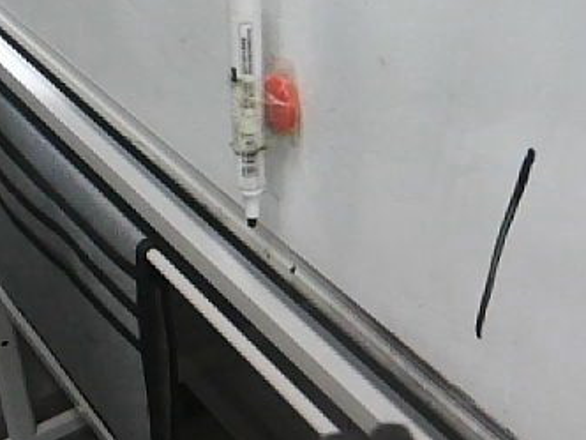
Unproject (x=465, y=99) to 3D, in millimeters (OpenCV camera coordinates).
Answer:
(63, -44, 316)

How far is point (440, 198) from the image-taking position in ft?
1.127

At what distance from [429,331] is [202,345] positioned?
11.66 inches

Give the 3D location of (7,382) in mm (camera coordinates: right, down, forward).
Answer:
(-405, 233, 1274)

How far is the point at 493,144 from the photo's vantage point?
31.0cm

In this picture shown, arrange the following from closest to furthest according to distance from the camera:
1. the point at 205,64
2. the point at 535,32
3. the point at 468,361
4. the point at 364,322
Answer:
the point at 535,32, the point at 468,361, the point at 364,322, the point at 205,64

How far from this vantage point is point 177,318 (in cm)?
67.6

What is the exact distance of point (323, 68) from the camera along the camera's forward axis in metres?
0.383

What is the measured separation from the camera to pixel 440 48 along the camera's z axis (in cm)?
31.8

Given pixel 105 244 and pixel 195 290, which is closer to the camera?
pixel 195 290

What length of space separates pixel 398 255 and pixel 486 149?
82mm

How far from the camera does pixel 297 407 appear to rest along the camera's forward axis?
515 mm

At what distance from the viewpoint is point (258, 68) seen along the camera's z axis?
39.9 cm

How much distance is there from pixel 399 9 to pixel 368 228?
4.10 inches

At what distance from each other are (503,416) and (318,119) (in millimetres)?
155

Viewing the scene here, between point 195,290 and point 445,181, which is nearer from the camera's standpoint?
point 445,181

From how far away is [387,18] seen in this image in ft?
1.108

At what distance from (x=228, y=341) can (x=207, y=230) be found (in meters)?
0.088

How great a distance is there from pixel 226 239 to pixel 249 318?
0.051 meters

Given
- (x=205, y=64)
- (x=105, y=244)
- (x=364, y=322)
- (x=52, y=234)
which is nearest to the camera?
(x=364, y=322)

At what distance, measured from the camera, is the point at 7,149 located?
812mm

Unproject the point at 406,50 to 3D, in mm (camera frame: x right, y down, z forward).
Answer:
(44, -65, 334)

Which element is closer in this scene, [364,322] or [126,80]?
[364,322]
